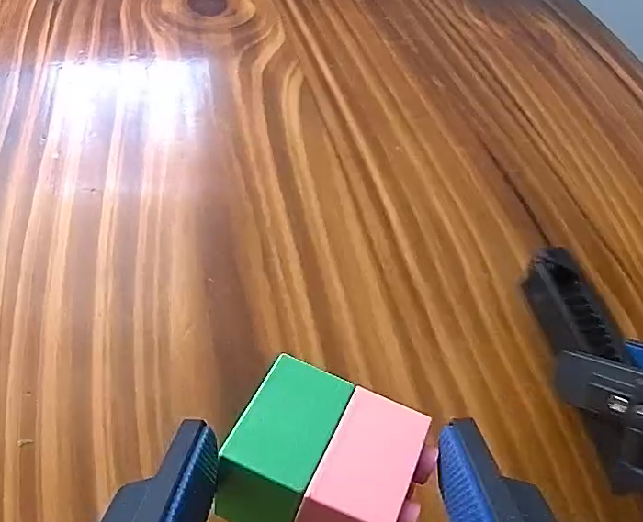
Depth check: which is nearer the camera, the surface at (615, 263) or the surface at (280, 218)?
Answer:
The surface at (280, 218).
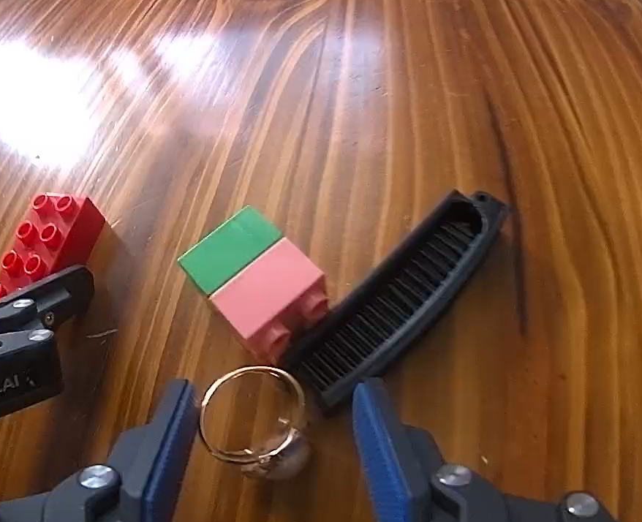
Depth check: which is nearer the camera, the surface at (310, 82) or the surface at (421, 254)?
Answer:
The surface at (421, 254).
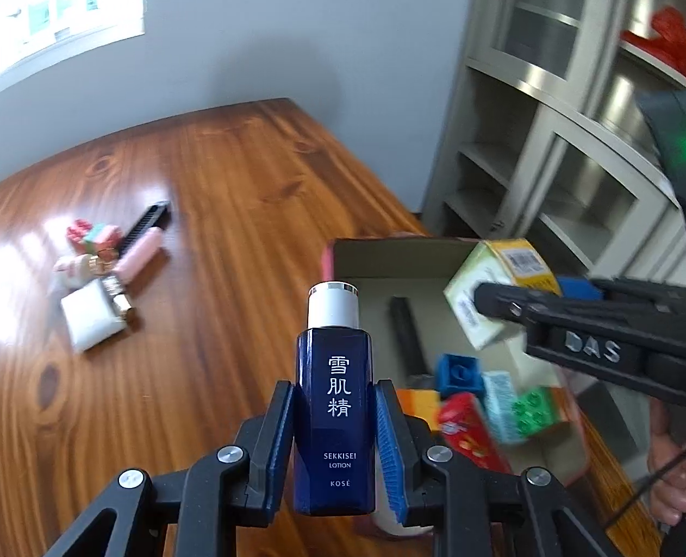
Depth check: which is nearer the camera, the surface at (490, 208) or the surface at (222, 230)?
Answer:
The surface at (222, 230).
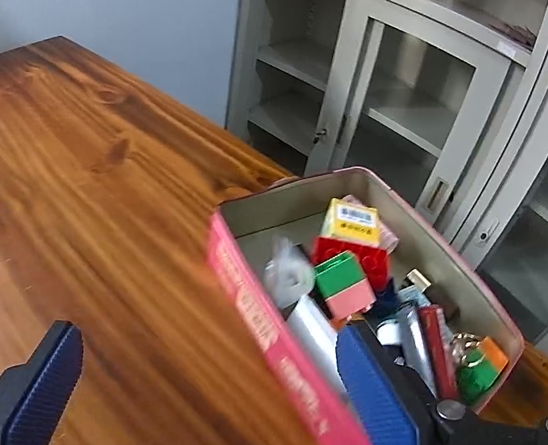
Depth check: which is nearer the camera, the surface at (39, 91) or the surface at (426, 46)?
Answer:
The surface at (39, 91).
